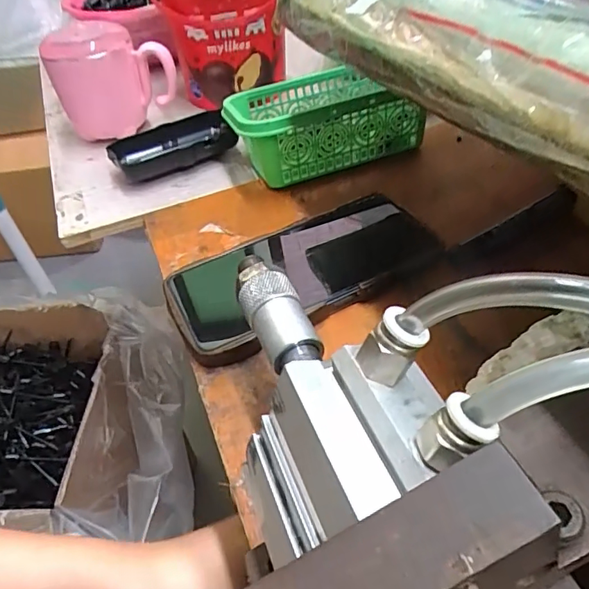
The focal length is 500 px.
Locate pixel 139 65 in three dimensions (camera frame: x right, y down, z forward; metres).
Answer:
(-0.141, -0.208, 0.451)

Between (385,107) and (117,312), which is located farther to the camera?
(117,312)

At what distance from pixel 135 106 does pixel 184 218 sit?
0.161 meters

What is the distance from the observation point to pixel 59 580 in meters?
0.277

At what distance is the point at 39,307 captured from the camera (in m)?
0.714

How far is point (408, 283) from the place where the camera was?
0.302 metres

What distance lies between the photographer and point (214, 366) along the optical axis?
27.2cm

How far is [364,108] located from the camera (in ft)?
1.194

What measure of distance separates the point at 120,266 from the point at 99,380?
1.011 m

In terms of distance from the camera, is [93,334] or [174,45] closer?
[174,45]

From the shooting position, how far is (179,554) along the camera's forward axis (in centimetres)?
31.4

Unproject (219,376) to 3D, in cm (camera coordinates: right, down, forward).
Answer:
(-4.1, 4.4, 26.9)

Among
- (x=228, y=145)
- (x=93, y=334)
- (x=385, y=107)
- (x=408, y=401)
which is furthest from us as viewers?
(x=93, y=334)

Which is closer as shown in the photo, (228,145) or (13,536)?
(13,536)

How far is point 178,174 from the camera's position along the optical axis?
0.428 meters

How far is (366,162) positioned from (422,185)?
0.049m

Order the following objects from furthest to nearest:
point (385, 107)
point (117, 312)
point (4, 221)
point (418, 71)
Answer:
point (4, 221) → point (117, 312) → point (385, 107) → point (418, 71)

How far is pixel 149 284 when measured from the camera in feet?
5.142

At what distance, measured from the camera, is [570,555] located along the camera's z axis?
5.28 inches

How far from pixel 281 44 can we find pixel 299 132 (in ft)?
0.614

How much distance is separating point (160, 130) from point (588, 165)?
37.9cm

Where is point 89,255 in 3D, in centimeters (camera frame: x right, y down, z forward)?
(-64.1, -12.3, 155.2)

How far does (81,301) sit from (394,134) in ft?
1.672
